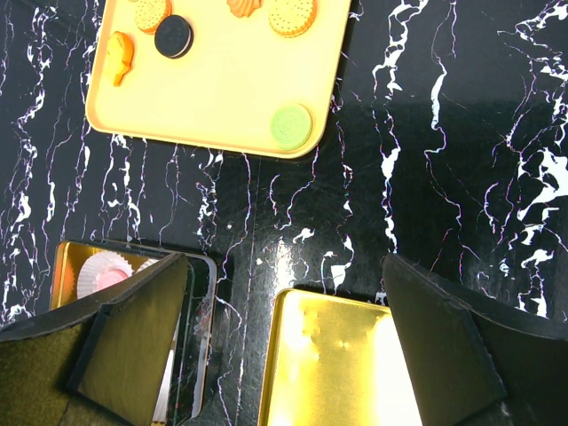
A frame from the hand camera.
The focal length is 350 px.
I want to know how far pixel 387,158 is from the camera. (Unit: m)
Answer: 0.311 m
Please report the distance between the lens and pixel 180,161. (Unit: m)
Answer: 0.388 m
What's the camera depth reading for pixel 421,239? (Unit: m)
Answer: 0.297 m
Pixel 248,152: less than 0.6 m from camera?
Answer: yes
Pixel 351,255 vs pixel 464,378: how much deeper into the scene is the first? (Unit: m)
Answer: 0.234 m
